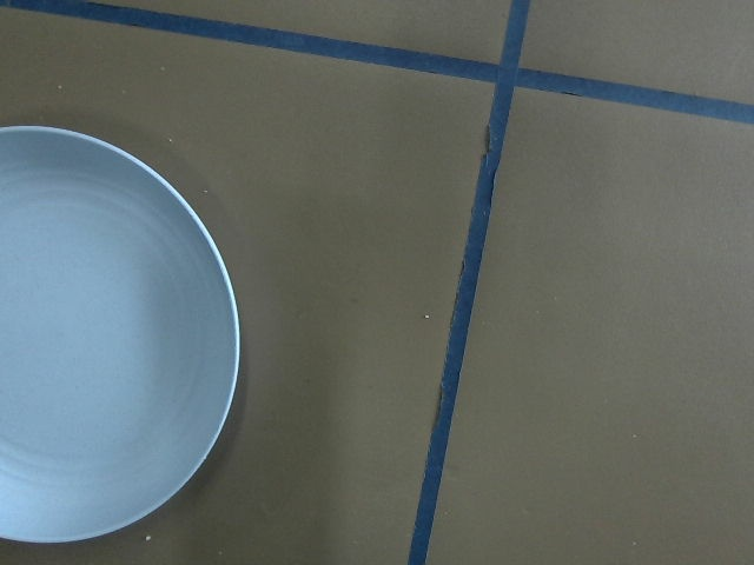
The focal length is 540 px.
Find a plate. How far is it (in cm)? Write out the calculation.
Position in the image: (119, 317)
Edge pixels: (119, 150), (119, 527)
Size in pixels = 527 - 150 = 377 px
True size ~ 21.0 cm
Distance = focal length * true size / size in pixels = 540 * 21.0 / 377 = 30.1 cm
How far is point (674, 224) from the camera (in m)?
0.30
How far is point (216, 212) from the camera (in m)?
0.31
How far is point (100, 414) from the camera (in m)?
0.32
